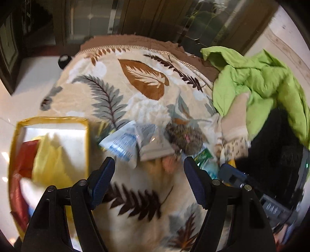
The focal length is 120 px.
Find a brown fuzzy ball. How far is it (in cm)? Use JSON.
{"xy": [184, 137], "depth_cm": 21.7}
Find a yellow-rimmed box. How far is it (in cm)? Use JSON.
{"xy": [52, 121], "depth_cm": 15.3}
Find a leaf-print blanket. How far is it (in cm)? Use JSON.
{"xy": [135, 77], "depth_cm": 28.1}
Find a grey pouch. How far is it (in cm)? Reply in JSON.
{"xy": [152, 143], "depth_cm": 19.2}
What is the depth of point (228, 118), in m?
0.314
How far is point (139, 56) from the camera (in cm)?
32.1
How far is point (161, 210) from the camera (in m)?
0.183
